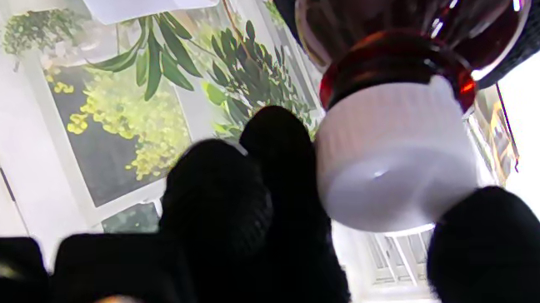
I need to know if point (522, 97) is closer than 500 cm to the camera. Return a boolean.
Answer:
true
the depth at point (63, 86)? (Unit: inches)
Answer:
approximately 20.3 in
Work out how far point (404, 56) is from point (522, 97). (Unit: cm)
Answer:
approximately 390.8 cm
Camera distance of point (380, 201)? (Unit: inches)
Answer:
approximately 4.4 in
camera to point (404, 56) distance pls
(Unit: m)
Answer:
approximately 0.120 m
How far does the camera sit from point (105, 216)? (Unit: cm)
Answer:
approximately 53.8 cm
